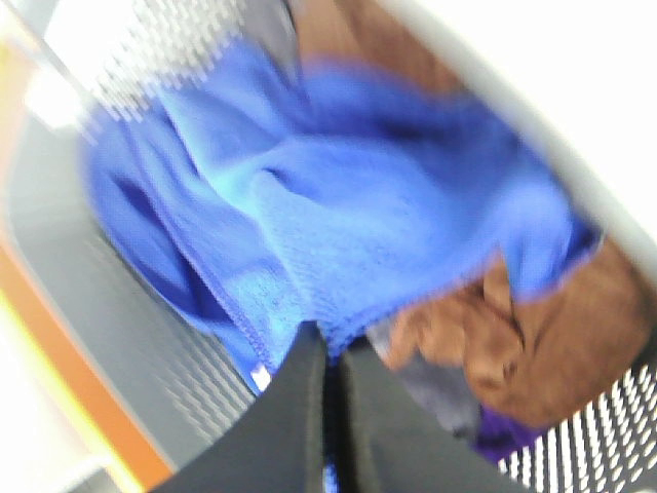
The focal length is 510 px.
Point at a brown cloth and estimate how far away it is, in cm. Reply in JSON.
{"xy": [544, 356], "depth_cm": 32.5}
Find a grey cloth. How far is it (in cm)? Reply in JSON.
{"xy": [438, 387], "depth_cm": 34.2}
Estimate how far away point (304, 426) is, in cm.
7.5
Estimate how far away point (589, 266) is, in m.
0.31
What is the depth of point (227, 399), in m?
0.35
